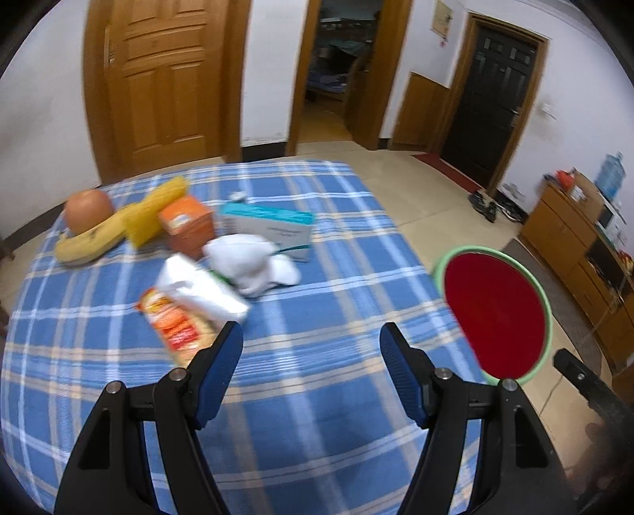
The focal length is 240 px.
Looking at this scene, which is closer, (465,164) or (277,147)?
(277,147)

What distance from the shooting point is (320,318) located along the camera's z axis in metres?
0.207

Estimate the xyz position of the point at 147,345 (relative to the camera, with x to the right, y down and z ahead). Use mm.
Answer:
(-139, 69, 160)

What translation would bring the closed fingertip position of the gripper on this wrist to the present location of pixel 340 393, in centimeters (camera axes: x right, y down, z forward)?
(2.0, 6.4, 3.3)

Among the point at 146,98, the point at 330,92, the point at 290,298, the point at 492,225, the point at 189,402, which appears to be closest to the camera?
the point at 189,402

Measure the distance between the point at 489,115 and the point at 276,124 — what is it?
2.243m

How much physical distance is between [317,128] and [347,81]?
1.173m

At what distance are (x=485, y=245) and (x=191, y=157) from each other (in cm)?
214.2

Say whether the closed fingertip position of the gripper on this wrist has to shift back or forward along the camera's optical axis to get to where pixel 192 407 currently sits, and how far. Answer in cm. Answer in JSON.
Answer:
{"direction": "back", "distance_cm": 7.0}

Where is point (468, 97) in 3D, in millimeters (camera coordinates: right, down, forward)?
(1744, -1854, 1855)

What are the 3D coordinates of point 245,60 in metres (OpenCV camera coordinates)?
(-0.405, -1.192, 1.029)

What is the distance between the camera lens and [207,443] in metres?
0.121

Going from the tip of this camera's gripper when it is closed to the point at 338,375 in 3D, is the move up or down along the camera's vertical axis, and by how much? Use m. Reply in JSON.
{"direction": "down", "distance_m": 0.053}

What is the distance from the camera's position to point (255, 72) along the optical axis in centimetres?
112.2

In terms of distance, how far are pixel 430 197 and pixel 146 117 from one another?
2108 millimetres

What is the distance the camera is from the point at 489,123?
5.838 feet

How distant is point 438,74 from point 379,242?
2.720 metres

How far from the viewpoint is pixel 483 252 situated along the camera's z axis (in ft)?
1.144

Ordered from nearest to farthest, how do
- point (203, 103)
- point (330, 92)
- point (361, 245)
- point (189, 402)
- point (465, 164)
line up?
point (189, 402) < point (361, 245) < point (203, 103) < point (465, 164) < point (330, 92)

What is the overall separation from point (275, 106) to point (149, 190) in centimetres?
141.6

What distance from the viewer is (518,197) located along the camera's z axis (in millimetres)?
1739

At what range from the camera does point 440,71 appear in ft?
5.599

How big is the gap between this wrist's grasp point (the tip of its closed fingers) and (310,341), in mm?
67

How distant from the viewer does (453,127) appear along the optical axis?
2193 millimetres

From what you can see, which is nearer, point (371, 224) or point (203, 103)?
point (371, 224)

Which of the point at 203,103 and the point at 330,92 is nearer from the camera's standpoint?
the point at 203,103

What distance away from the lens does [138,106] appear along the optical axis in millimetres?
1018
